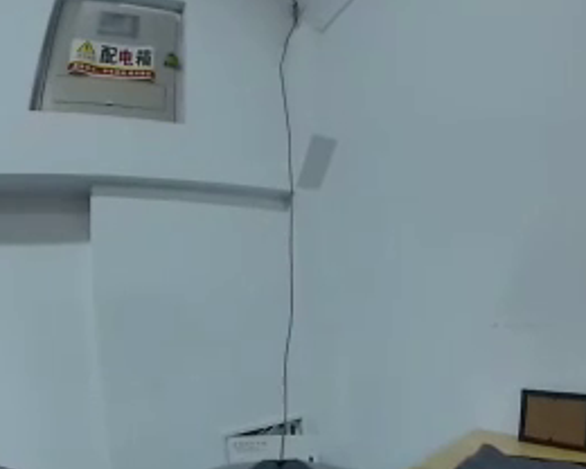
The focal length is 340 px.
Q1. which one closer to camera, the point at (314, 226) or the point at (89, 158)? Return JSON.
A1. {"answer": "point at (89, 158)"}

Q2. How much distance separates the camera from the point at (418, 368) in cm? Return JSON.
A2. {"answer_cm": 82.4}

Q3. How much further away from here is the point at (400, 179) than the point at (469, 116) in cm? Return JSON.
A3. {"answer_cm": 17.1}

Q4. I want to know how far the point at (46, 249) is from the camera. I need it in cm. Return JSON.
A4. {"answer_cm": 85.5}

